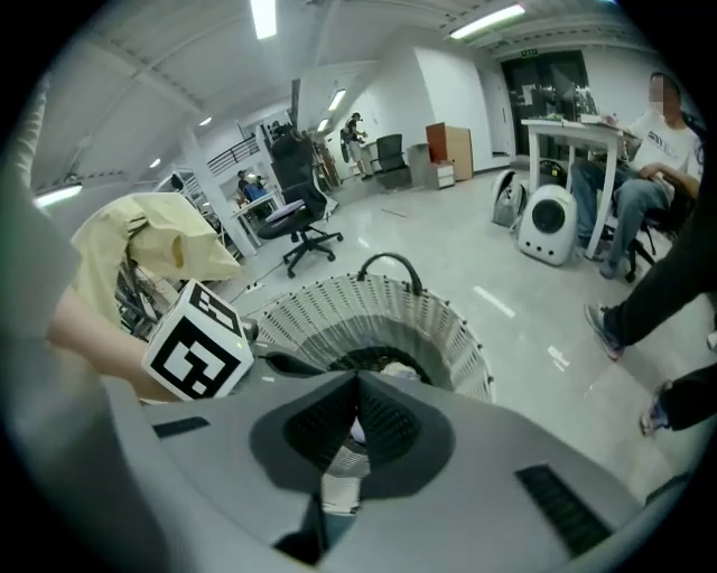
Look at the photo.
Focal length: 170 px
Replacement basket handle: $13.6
Q: How far into the scene is the spot at pixel [398, 288], counting from the camera in feet? Roughly is fine. Write numbers in words.
A: one foot
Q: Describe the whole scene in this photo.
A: A fisheye view from a gripper looks over a bright indoor workspace with a shiny light floor, white walls and ceiling lights. A light woven-looking basket with a dark handle sits in front of the gripper, next to a white cube with black marker patterns. Office chairs, desks, a backpack with a round dark window and several people are spread around the room.
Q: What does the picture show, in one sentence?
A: It shows a gripper held over a basket in an office-like room where people are sitting and standing in the background.
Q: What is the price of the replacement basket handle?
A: The replacement basket handle costs $13.6.
Q: Which one is more distant from the lens: the basket at [448, 319] or the spot at pixel [247, 261]?
A: the spot at pixel [247, 261]
